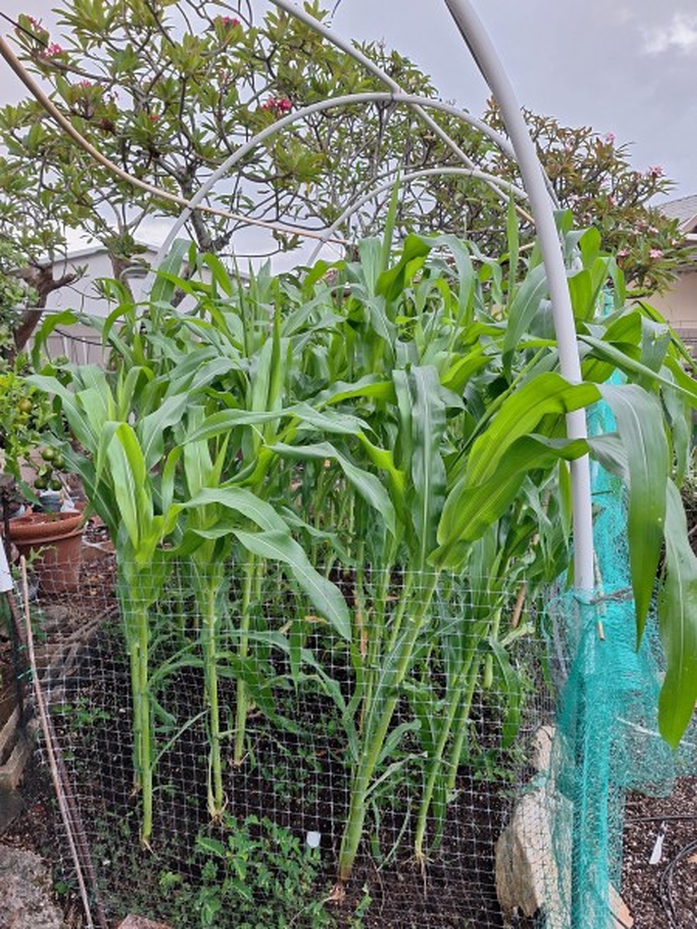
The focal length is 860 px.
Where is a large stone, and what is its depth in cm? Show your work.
Position in the image: (533, 858)
Edges: (528, 915), (539, 787)
Size in the image = √((539 - 528)² + (915 - 787)²) = 128 px
Real size ≈ 32.1 cm
Depth = focal length · real size / size in the image = 860 · 32.1 / 128 = 215.7 cm
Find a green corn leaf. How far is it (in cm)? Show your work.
Position in the image: (642, 483)
Edges: (635, 384), (642, 635)
Size in the image = √((642 - 635)² + (635 - 384)²) = 251 px
Real size ≈ 45.0 cm
Depth = focal length · real size / size in the image = 860 · 45.0 / 251 = 154.2 cm
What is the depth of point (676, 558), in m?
1.566
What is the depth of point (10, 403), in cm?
257.9
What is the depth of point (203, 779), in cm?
237.3
